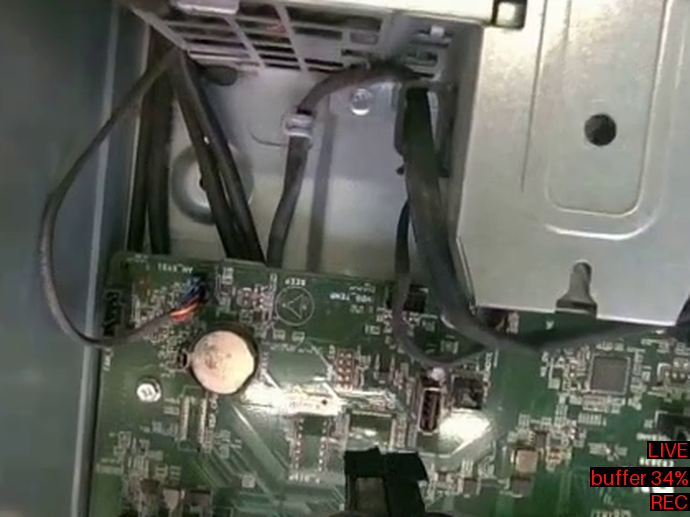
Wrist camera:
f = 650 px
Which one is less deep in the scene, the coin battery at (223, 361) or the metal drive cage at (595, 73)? The metal drive cage
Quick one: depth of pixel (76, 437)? 210 millimeters
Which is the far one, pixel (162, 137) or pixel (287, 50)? Pixel (162, 137)
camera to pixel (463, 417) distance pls 216 millimeters
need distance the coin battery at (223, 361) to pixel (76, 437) 53 millimeters
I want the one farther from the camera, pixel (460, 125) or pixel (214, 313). Pixel (214, 313)
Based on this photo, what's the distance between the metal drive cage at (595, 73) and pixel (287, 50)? 87 millimeters
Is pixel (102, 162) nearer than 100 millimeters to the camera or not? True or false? False
